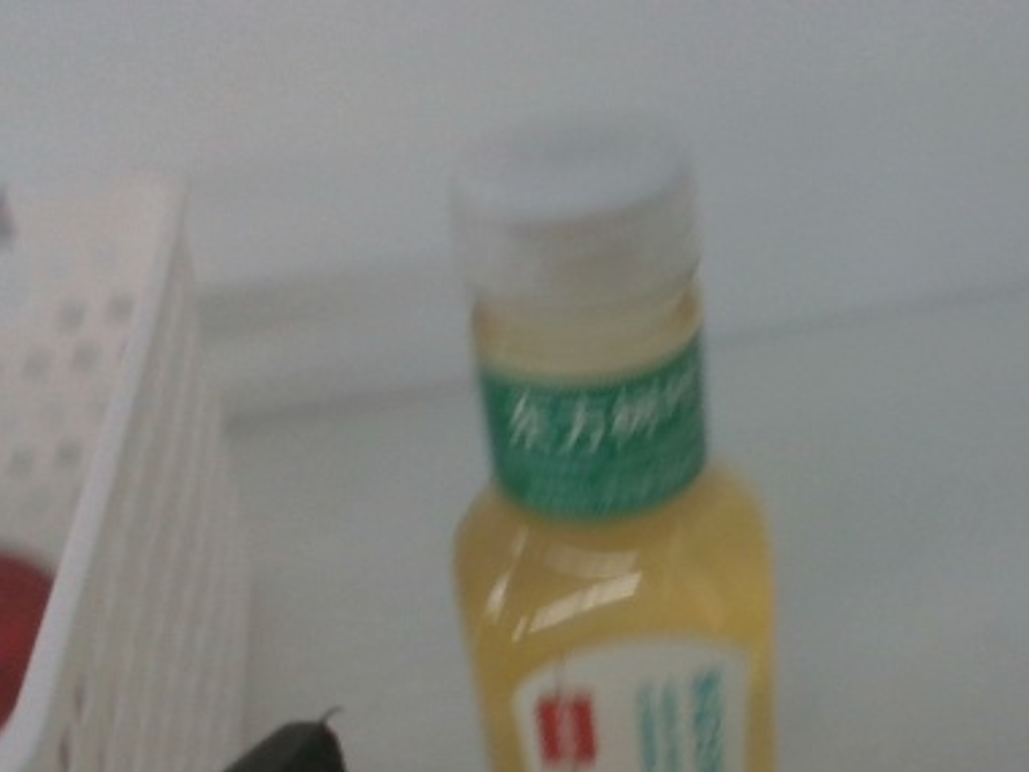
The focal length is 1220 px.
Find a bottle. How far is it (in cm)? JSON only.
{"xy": [613, 567], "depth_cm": 22.0}
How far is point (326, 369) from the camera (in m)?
0.545
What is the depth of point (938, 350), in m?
0.568
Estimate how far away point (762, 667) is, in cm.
23.9
